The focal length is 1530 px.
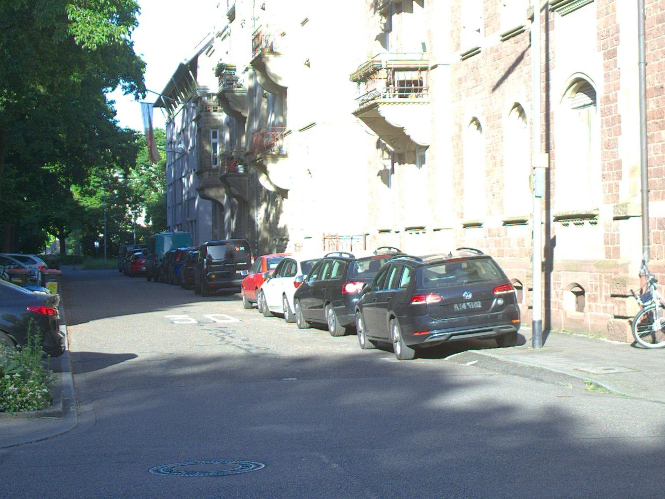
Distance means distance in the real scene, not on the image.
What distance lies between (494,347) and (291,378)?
13.8 feet

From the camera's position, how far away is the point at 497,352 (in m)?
21.0

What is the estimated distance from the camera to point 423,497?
866 centimetres

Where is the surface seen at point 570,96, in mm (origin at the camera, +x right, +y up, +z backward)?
(3840, 2465, -24701)

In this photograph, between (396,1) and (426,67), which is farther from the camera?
(396,1)

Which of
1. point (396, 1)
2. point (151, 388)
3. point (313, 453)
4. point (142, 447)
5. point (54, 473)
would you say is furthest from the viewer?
point (396, 1)

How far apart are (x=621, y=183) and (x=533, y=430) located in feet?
35.8

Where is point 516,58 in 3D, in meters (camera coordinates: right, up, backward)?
(3.43, 3.54, -28.47)

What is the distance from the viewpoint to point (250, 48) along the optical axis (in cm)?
6728

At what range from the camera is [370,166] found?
4891cm

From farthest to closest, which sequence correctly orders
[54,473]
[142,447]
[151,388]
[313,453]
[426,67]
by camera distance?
1. [426,67]
2. [151,388]
3. [142,447]
4. [313,453]
5. [54,473]

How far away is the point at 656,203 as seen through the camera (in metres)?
21.6

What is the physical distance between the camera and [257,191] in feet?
211

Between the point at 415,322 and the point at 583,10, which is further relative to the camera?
the point at 583,10

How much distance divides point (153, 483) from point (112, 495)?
1.60 feet

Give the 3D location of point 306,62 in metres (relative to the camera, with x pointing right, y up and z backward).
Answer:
(-0.87, 6.31, -51.93)

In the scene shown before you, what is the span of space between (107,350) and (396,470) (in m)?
15.7

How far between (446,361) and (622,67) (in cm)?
517

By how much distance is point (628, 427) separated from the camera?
12.3m

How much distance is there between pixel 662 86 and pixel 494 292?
3.79 meters

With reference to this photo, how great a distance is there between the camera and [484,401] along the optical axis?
1514cm

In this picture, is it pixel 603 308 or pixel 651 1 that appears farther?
pixel 603 308

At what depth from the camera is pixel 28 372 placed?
15002 millimetres
